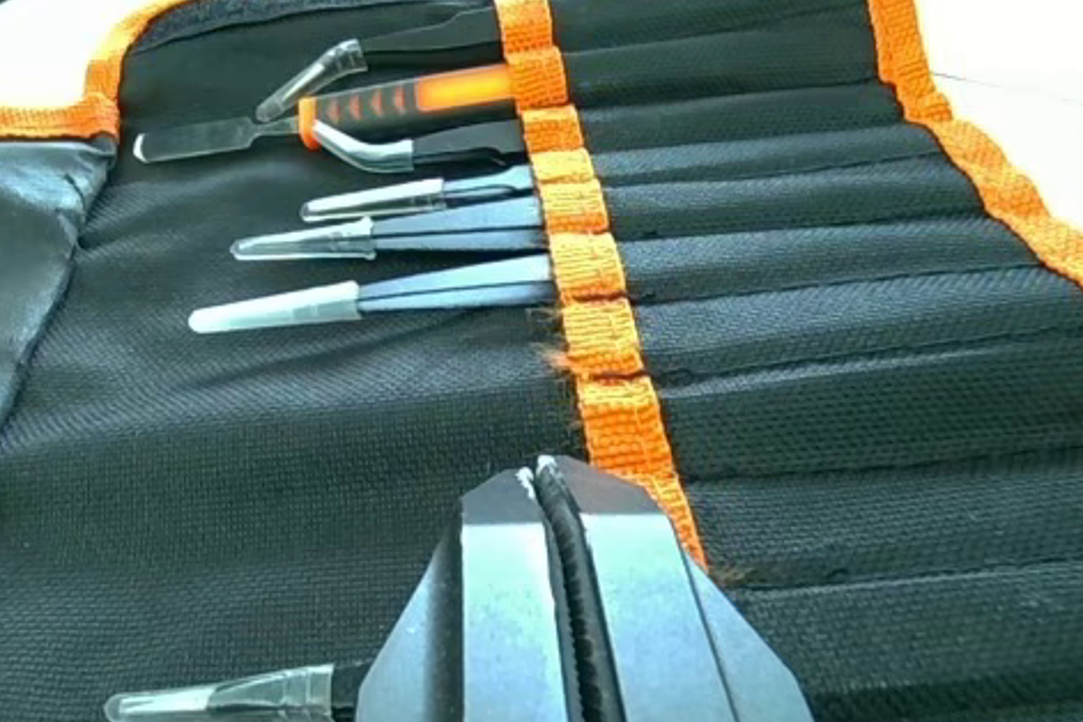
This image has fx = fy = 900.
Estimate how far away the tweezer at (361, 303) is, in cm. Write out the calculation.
Physical size: about 5.8 cm
Edges: (192, 327), (549, 278)
Apparent size = sqrt((549 - 192)^2 + (327 - 278)^2) = 360 px
Depth = focal length * physical size / apparent size = 900 * 5.8 / 360 = 14.5 cm
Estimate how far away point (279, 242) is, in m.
0.157
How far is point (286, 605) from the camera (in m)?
0.111
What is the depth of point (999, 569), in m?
0.102
